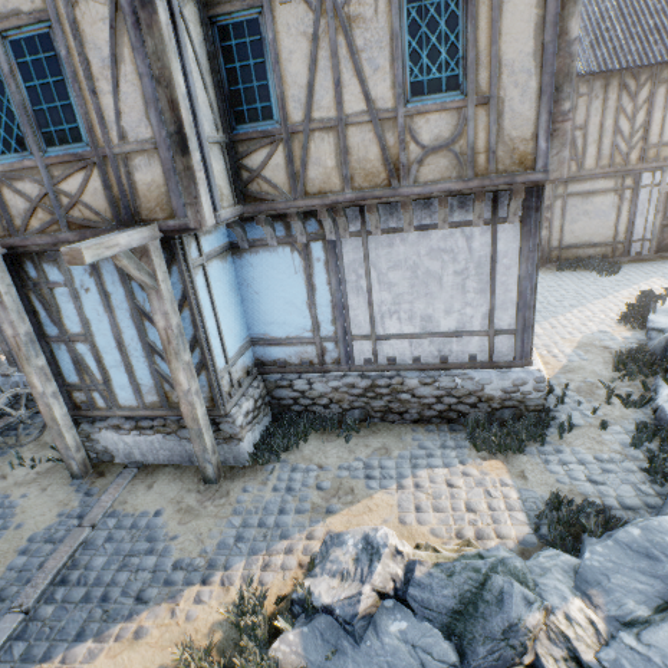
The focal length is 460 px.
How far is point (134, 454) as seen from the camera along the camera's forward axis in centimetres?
817

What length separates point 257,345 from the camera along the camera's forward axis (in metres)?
8.68

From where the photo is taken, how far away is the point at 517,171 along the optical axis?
6.29 meters

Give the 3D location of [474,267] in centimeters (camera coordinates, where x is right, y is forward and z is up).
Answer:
(222, 742, 101)

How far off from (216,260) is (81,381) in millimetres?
3129

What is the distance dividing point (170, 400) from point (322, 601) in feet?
14.3

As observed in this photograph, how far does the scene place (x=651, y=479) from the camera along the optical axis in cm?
625

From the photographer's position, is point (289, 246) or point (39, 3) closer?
point (39, 3)

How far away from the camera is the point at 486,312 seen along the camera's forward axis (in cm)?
764

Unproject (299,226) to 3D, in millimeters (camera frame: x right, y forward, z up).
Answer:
(-561, 7562, 1692)

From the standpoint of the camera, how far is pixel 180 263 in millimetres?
6601

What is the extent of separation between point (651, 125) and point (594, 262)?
14.1ft

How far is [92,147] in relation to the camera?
6025mm

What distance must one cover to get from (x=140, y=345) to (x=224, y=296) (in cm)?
156

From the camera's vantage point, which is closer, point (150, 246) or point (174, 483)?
point (150, 246)

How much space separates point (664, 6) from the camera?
49.1 ft

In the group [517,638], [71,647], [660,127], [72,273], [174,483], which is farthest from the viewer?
[660,127]

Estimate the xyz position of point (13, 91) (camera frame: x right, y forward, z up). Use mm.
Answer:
(-3969, 5956, 2969)

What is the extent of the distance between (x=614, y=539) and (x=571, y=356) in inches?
229

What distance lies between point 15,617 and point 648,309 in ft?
46.3

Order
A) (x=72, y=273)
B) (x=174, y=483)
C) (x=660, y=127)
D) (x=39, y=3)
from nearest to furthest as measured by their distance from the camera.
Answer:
1. (x=39, y=3)
2. (x=72, y=273)
3. (x=174, y=483)
4. (x=660, y=127)

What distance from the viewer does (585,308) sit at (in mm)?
12774

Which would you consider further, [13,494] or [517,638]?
[13,494]
